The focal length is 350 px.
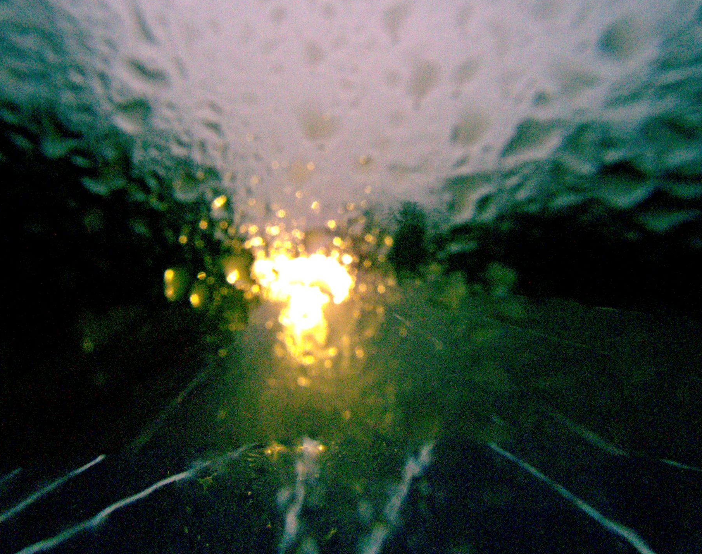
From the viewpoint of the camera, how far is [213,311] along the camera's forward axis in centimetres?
1121

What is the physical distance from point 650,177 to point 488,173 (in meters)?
26.2

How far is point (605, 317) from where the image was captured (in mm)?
9604

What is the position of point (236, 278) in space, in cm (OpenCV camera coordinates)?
(-886, 10, 2616)

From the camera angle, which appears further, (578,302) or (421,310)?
(578,302)

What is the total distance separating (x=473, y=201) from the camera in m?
50.3

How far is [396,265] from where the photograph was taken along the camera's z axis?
137 ft

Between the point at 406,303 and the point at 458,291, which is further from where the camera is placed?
the point at 458,291

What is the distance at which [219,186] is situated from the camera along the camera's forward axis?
57.6 meters

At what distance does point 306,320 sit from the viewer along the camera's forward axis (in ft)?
31.0

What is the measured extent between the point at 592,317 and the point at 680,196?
10741 millimetres

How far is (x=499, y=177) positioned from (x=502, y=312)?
3244cm

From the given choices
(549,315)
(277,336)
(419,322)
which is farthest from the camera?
(549,315)

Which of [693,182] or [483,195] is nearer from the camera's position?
[693,182]

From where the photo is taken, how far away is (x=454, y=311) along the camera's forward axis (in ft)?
35.8

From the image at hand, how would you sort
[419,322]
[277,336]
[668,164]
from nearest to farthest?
1. [277,336]
2. [419,322]
3. [668,164]

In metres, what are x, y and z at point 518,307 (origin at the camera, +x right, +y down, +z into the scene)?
(5.02, 0.93, 11.43)

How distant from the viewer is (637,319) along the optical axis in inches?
362

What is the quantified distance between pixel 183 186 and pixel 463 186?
37323 millimetres

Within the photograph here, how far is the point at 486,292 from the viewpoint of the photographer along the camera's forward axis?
630 inches

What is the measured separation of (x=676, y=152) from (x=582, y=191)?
3779mm

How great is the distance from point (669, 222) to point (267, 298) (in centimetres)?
1977

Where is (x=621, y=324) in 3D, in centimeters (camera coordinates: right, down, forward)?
(605, 106, 878)
